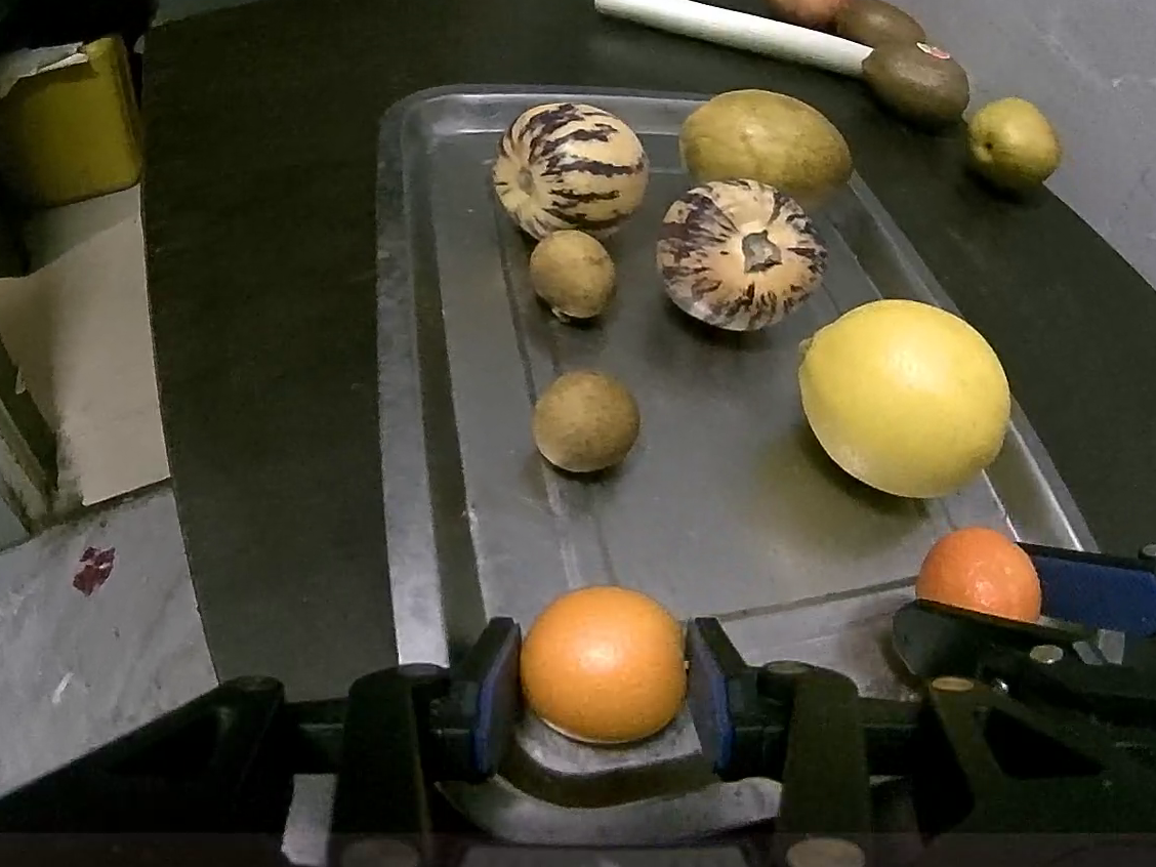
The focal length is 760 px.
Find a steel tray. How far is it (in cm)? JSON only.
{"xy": [431, 377], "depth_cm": 22.1}
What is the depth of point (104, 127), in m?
1.211
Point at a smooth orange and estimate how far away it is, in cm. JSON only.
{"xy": [604, 662], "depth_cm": 14.0}
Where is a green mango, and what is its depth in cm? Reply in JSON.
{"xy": [766, 146], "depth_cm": 26.3}
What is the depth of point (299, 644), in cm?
16.9
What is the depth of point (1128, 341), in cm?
31.3
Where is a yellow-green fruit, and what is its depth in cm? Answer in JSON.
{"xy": [1012, 141], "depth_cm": 34.1}
